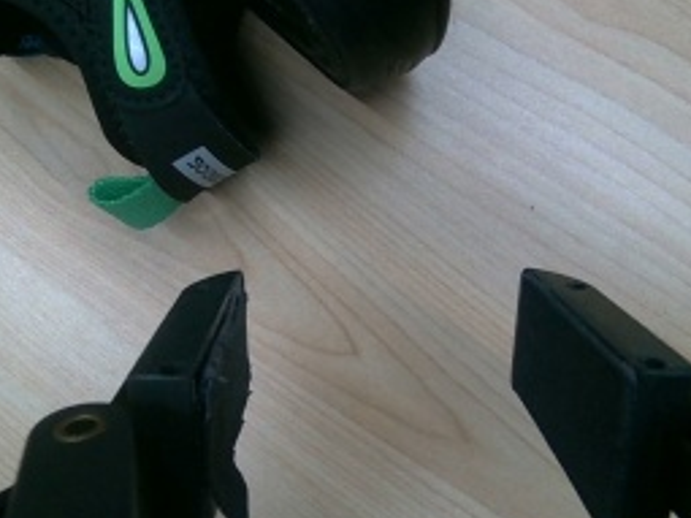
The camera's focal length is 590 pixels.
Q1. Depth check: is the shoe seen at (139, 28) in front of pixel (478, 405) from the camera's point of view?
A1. yes

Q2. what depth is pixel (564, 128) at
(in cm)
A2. around 17.6 centimetres

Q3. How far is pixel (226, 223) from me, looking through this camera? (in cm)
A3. around 17.4 centimetres

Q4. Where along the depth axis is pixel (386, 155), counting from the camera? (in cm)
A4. around 17.6 centimetres

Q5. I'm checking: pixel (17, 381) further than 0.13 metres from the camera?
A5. yes

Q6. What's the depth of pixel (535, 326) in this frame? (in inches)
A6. around 3.8 inches

